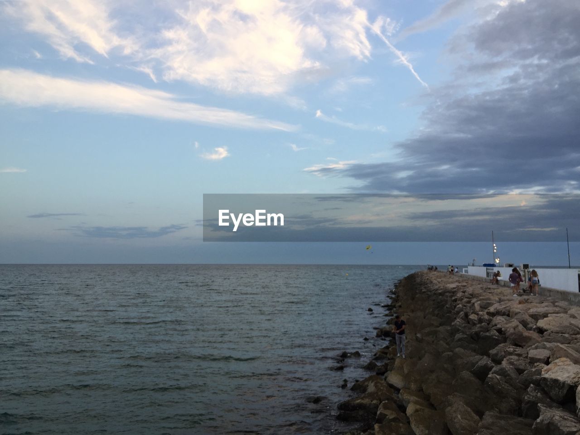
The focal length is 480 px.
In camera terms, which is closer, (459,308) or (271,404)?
(271,404)

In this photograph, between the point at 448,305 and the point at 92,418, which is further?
the point at 448,305

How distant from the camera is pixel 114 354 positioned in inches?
810

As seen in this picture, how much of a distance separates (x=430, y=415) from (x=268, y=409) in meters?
5.49

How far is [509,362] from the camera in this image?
9914mm

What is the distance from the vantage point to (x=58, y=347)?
22.2 m

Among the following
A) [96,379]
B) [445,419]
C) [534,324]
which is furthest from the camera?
[96,379]

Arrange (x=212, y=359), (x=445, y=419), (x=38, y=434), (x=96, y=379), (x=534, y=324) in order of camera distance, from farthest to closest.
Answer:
(x=212, y=359) → (x=96, y=379) → (x=534, y=324) → (x=38, y=434) → (x=445, y=419)

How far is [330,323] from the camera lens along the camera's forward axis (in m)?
30.3

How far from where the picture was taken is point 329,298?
5056 cm

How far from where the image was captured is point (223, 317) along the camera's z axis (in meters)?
32.8

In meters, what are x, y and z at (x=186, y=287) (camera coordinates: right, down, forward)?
(-15.85, 10.76, 73.38)

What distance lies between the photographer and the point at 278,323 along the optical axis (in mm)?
30031

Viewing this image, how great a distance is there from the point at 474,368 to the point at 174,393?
346 inches

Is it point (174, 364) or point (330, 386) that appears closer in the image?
point (330, 386)

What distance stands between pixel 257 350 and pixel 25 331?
14.9 m

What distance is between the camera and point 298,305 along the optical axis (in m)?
42.2

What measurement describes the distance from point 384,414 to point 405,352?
18.9 ft

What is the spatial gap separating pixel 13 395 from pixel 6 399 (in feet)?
1.16

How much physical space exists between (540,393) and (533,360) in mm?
2098

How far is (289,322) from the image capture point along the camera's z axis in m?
30.3

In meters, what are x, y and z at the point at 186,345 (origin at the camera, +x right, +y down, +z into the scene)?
(-4.82, 5.99, 22.33)

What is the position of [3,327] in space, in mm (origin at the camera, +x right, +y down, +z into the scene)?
(-17375, 6672, 28984)
